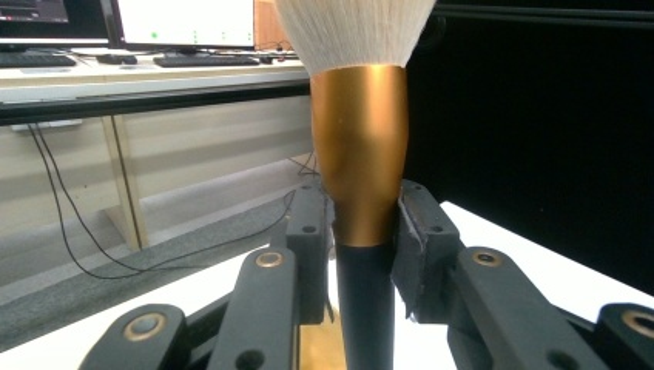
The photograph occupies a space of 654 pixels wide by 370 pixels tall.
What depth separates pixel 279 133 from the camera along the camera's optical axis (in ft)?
5.630

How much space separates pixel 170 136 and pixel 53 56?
1.553ft

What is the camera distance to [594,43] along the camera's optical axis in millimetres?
852

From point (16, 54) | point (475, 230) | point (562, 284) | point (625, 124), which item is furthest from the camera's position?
point (16, 54)

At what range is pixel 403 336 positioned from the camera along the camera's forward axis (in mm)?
349

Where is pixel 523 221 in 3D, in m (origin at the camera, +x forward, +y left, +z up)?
(1.082, -0.637, -0.118)

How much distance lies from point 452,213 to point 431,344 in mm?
295

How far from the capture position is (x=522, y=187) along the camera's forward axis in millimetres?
1070

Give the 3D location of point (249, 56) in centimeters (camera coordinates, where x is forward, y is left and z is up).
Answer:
(167.4, 39.4, 64.5)

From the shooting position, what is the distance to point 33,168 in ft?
3.440

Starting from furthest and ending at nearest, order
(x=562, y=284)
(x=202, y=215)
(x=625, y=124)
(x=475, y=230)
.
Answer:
(x=202, y=215) > (x=625, y=124) > (x=475, y=230) > (x=562, y=284)

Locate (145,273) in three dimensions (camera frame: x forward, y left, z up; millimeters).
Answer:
(1312, 718, -351)

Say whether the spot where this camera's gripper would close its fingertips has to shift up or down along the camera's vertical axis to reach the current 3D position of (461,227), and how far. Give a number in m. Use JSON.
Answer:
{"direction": "down", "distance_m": 0.063}

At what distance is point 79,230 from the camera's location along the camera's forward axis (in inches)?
56.13

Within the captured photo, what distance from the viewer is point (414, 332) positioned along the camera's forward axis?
35.5 cm

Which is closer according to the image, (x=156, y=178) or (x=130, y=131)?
(x=130, y=131)

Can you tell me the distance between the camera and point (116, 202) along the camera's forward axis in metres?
1.274

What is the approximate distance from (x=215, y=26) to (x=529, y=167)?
1.439 meters

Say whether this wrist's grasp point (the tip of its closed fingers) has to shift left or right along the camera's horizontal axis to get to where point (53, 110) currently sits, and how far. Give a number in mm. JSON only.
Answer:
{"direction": "left", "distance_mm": 622}

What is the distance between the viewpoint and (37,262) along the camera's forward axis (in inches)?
50.13

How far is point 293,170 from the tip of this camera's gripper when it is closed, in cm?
209.6

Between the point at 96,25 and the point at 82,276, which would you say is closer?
the point at 82,276

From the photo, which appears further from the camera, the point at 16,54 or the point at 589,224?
the point at 16,54

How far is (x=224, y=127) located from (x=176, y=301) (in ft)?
3.896

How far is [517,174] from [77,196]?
1.498 meters

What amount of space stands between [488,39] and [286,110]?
956 mm

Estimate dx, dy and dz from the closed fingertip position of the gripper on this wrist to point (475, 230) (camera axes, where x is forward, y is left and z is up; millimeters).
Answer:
(432, -233, -67)
